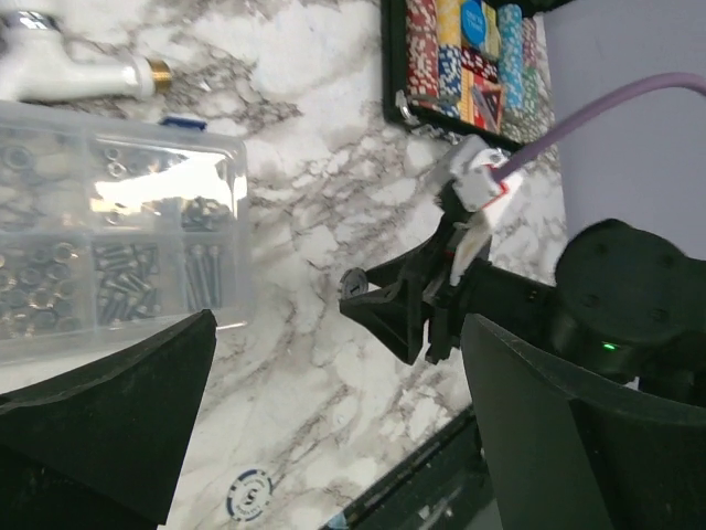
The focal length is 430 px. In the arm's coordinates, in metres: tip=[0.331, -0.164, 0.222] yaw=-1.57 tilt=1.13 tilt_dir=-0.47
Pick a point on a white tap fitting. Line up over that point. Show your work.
White tap fitting: pixel (38, 72)
Spot straight below the gripper: (147, 311)
Gap right in the image: about -0.069 m
Gap up in the image: about 0.136 m
Image right, in the arm's axes = (cos(yaw), sin(yaw)) = (cos(-1.57), sin(-1.57)) = (0.001, -1.000)
Image up, in the arm's axes = (-sin(yaw), cos(yaw)) = (1.000, 0.001)
Move = gap right * image right + gap up * image up = -0.069 * (0.001, -1.000) + 0.136 * (1.000, 0.001) = (0.136, 0.069) m
Target = tip + move = (0.331, -0.164) + (0.136, 0.069) = (0.467, -0.095) m
Length of the move = sqrt(0.136^2 + 0.069^2) = 0.153 m
Lined up before moving (within 0.02 m)? 0.153 >= 0.02, so no
